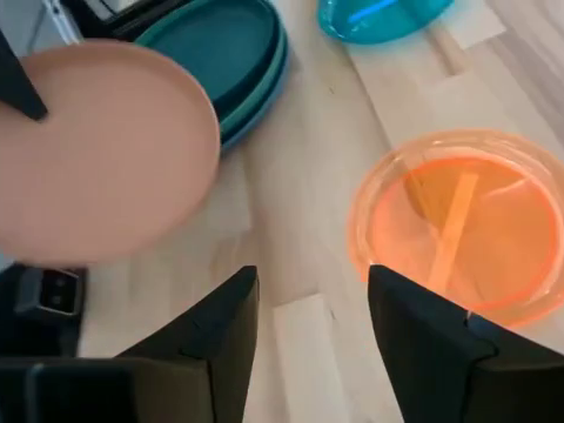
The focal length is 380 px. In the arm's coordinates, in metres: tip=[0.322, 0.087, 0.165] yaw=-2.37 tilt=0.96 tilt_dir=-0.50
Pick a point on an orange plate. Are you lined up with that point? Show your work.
Orange plate: at (524, 242)
Spot straight below the gripper: (402, 372)
Error right in the image ≈ 0.093 m
Error up in the image ≈ 0.077 m
Image right, in the arm's axes = (cos(yaw), sin(yaw)) = (cos(-2.37), sin(-2.37)) = (-0.717, -0.697)
Image up, in the arm's axes = (-sin(yaw), cos(yaw)) = (0.697, -0.717)
Move = error right * image right + error up * image up = 0.093 * (-0.717, -0.697) + 0.077 * (0.697, -0.717) = (-0.013, -0.120) m
Target = tip + move = (0.322, 0.087) + (-0.013, -0.120) = (0.309, -0.033) m
Distance to move = sqrt((-0.013)^2 + (-0.120)^2) = 0.121 m
Lined up (within 0.02 m)? 0.121 >= 0.02, so no
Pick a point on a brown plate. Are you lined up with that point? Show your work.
Brown plate: at (67, 188)
Spot straight below the gripper: (402, 372)
Error right in the image ≈ -0.192 m
Error up in the image ≈ 0.111 m
Image right, in the arm's axes = (cos(yaw), sin(yaw)) = (cos(-2.37), sin(-2.37)) = (-0.717, -0.697)
Image up, in the arm's axes = (-sin(yaw), cos(yaw)) = (0.697, -0.717)
Move = error right * image right + error up * image up = -0.192 * (-0.717, -0.697) + 0.111 * (0.697, -0.717) = (0.215, 0.054) m
Target = tip + move = (0.322, 0.087) + (0.215, 0.054) = (0.537, 0.141) m
Distance to move = sqrt(0.215^2 + 0.054^2) = 0.222 m
Lined up (within 0.02 m)? 0.222 >= 0.02, so no
